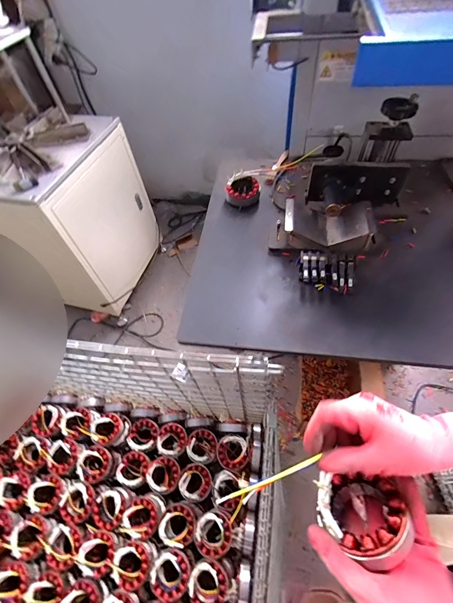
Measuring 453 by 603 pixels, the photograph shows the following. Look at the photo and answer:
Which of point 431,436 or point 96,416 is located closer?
point 431,436

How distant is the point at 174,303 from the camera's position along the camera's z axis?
1547 millimetres

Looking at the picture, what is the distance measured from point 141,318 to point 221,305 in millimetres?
1023

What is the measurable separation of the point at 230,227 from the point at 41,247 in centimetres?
93.8

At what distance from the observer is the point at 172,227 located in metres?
1.902

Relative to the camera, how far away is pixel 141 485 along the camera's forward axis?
0.820 metres

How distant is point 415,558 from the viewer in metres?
0.290

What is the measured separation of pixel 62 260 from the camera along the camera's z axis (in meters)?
1.242

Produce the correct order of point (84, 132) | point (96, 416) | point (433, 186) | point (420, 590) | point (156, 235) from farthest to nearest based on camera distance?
point (156, 235)
point (84, 132)
point (96, 416)
point (433, 186)
point (420, 590)

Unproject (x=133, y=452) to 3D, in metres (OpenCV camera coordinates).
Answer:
(-0.267, 0.432, 0.863)

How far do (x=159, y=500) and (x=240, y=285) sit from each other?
615mm

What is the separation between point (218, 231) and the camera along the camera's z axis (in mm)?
719

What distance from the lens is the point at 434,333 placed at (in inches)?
21.80

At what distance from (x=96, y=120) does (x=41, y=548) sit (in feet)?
4.525

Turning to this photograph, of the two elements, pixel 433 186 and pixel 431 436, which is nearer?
pixel 431 436

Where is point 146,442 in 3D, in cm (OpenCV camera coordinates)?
(-24.2, 42.6, 91.4)

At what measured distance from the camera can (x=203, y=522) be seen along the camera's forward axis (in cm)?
71.5

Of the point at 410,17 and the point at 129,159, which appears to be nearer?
the point at 410,17

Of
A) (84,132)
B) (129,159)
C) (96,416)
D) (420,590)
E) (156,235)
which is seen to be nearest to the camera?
(420,590)

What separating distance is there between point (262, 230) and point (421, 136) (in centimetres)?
49.1

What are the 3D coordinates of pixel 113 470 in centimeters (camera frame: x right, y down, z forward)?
(-32.0, 47.6, 85.4)

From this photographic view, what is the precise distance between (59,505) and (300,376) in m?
0.927

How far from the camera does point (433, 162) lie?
812 mm
